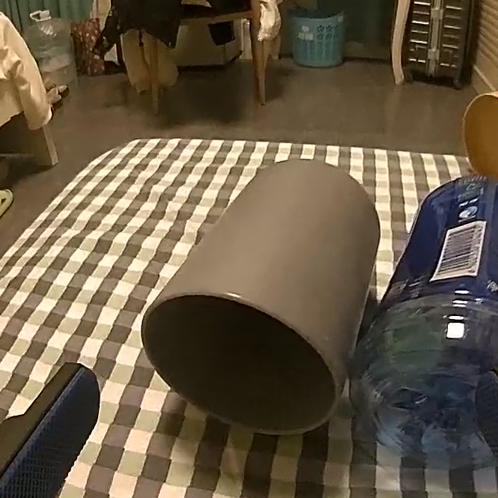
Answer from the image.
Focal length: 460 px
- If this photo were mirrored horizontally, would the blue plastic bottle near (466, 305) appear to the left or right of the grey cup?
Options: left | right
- left
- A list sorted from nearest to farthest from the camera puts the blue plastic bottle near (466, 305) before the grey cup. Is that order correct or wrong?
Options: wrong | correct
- correct
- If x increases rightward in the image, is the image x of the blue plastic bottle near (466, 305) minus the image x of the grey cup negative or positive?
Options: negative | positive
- positive
